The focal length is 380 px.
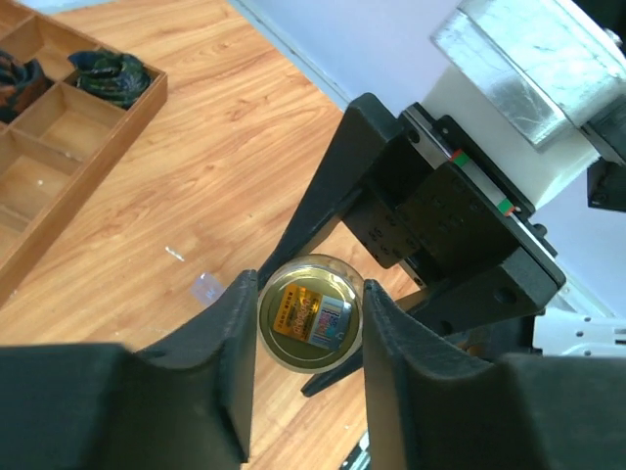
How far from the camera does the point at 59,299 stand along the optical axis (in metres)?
0.382

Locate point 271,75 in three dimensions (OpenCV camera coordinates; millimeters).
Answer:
(-80, -272, 638)

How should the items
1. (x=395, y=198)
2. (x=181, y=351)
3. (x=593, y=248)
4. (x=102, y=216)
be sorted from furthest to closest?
(x=593, y=248), (x=102, y=216), (x=395, y=198), (x=181, y=351)

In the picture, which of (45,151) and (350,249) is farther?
(350,249)

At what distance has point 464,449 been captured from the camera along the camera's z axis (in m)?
0.031

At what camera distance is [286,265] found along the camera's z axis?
0.479ft

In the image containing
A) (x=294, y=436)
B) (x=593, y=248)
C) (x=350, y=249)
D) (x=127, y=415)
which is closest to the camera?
(x=127, y=415)

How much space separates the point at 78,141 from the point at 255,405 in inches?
20.24

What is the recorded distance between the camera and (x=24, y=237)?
354 mm

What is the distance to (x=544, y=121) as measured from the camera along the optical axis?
9.0cm

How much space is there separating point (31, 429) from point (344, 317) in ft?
0.371

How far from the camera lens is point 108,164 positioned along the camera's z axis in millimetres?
450

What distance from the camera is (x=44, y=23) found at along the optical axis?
485 mm

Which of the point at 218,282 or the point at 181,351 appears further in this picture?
the point at 218,282

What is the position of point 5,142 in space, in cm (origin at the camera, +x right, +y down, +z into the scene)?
(-33.4, -10.2, 40.2)

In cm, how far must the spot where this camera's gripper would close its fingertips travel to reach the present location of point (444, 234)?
5.9

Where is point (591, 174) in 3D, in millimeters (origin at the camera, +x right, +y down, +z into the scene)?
(139, -32, 192)

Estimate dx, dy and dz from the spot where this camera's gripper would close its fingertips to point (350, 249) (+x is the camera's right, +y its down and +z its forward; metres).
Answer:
(0.044, -0.004, 0.377)

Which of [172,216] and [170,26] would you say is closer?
[172,216]

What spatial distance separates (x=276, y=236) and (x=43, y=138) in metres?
0.299

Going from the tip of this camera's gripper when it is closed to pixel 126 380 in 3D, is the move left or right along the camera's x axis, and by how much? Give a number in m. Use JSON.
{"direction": "left", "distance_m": 0.016}

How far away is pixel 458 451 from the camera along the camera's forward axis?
1.27 inches

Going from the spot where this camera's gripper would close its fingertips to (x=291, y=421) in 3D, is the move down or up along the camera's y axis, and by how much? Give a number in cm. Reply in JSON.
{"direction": "down", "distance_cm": 17.3}

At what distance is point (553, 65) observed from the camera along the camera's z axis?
86 mm

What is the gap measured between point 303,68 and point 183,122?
0.289 meters

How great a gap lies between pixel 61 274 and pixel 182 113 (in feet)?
0.893
